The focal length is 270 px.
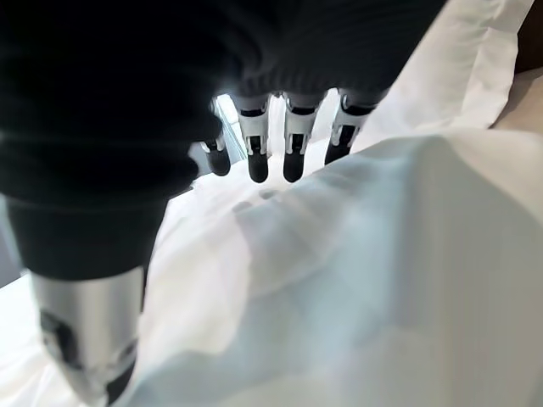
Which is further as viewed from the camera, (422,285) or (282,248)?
(282,248)

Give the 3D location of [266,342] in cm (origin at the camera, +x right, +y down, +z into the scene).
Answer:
(0.4, 5.5, 11.6)

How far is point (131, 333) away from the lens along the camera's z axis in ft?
0.24

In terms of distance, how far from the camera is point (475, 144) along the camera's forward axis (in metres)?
0.14

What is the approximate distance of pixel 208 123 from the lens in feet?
0.21

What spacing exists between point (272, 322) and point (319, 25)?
110 millimetres

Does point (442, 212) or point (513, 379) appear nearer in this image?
point (513, 379)

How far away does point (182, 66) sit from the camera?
0.05 metres

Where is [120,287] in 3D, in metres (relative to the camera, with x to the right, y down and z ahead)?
(-0.034, 0.018, 0.066)

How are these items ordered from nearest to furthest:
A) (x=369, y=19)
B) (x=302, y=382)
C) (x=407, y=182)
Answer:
1. (x=369, y=19)
2. (x=302, y=382)
3. (x=407, y=182)

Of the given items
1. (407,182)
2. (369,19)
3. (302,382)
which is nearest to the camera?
(369,19)

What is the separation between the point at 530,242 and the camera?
0.348ft

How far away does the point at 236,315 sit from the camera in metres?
0.13

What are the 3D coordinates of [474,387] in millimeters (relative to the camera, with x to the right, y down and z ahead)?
(68, 54, 84)

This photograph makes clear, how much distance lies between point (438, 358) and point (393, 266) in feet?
0.12

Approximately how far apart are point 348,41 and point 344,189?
10.0cm

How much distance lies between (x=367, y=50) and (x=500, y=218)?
0.10 metres

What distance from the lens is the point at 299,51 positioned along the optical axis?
2.73 inches

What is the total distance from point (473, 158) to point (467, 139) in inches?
0.61

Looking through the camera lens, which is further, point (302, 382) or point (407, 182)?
point (407, 182)

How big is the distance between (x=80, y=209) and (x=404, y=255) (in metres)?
0.12

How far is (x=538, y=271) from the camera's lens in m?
0.10

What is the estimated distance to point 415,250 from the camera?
0.12 metres
